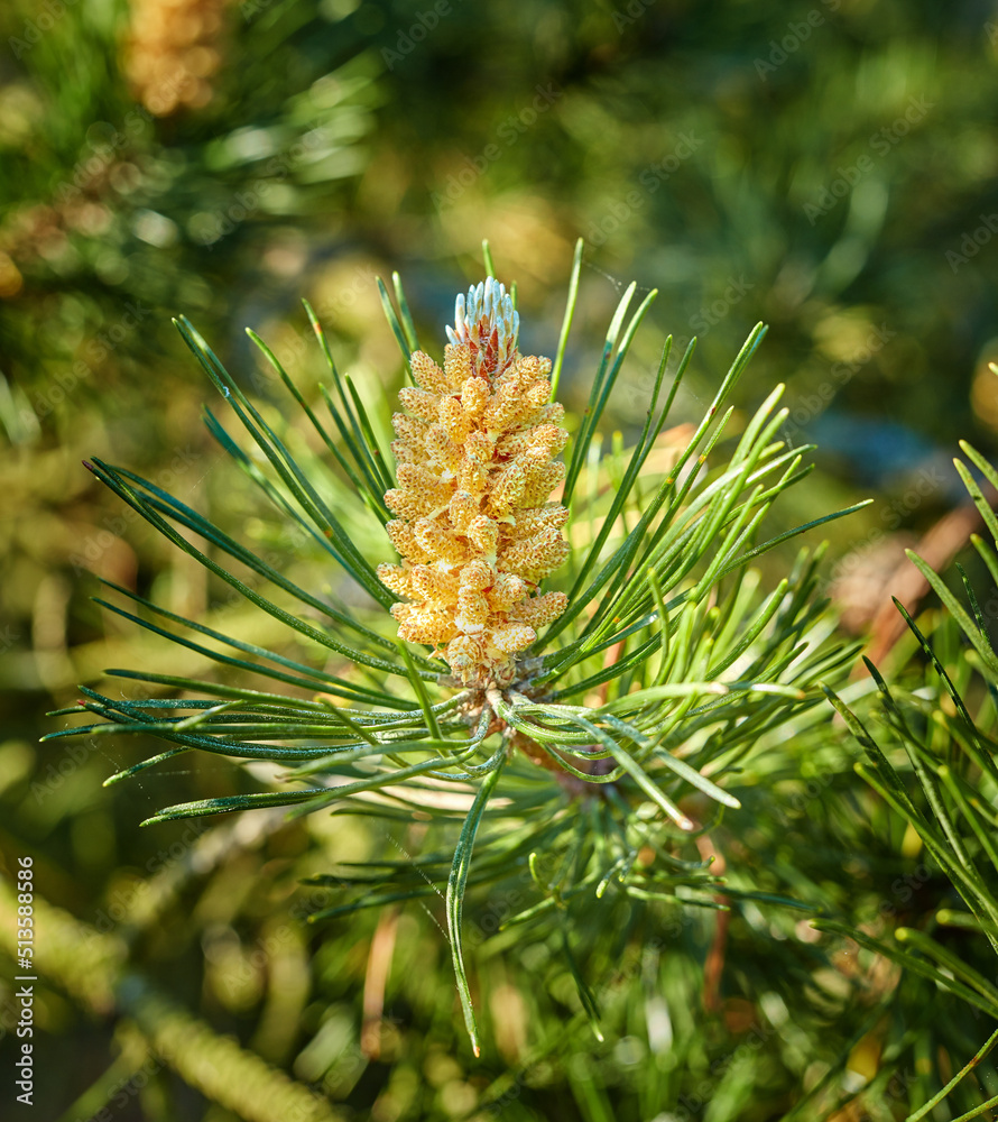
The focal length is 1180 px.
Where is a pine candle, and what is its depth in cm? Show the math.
Location: (479, 496)
Opposite edges: (472, 684), (489, 277)
Span in the image = √((489 − 472)² + (684 − 277)²) = 407 px
Real span ≈ 5.3 cm
Distance = focal length × real span ÷ span in the image = 1180 × 5.3 ÷ 407 = 15.4 cm
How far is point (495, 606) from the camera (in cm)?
15.3
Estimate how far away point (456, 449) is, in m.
0.154
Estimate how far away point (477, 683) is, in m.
0.160
